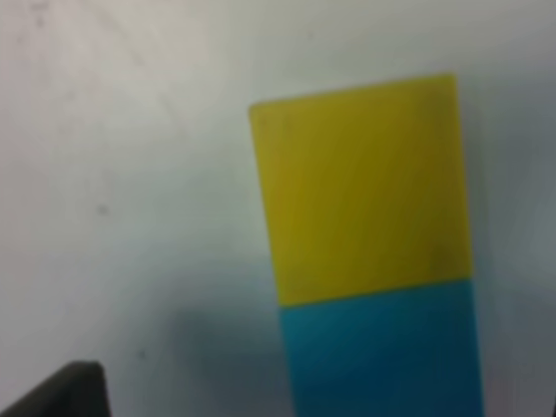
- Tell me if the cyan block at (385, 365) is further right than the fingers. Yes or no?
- yes
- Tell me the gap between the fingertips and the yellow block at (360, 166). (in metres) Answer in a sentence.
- The yellow block at (360, 166) is located 0.048 m from the end effector's fingertips.
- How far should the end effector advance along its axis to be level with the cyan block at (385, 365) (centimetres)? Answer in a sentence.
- Counting only the direction the gripper points, the cyan block at (385, 365) is ahead of the jaw tips by 1.7 cm.
